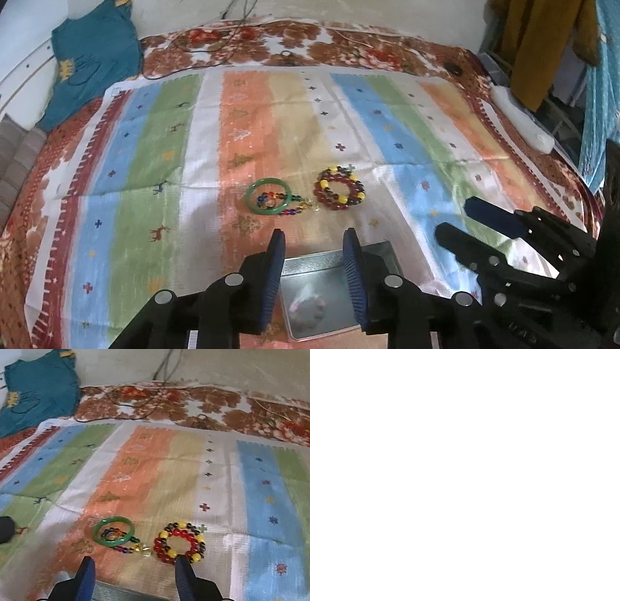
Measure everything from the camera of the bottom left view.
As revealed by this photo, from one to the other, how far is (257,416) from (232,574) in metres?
0.682

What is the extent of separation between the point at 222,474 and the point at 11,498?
0.505 metres

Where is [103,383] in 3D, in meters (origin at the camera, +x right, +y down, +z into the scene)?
(-0.254, -0.477, 1.093)

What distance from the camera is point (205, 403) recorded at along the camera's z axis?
87.0cm

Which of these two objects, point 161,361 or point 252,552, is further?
point 161,361

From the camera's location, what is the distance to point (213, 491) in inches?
18.50

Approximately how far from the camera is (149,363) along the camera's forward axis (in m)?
0.980

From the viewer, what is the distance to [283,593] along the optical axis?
0.274m

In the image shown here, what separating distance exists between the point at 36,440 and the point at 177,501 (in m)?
0.574

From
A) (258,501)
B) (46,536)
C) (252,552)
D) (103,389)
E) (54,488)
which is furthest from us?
(103,389)

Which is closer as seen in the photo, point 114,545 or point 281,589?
point 281,589

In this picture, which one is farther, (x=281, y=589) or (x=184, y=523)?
(x=184, y=523)

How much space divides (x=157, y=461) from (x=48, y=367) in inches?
34.73

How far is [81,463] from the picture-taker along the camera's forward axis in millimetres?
573

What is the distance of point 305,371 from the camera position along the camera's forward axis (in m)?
0.766

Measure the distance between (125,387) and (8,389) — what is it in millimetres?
643

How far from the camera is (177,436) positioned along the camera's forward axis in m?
0.688

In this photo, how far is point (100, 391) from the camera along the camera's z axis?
1.014 m

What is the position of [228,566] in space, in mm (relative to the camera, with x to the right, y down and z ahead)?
(117, 137, 320)

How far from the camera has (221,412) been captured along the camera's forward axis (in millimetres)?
825

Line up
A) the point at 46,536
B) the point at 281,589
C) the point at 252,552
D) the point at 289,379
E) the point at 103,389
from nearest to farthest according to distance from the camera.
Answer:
the point at 281,589, the point at 252,552, the point at 46,536, the point at 289,379, the point at 103,389

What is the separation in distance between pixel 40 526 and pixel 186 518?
0.913 feet

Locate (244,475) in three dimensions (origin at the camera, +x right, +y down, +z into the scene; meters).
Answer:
(0.216, -0.003, 0.523)
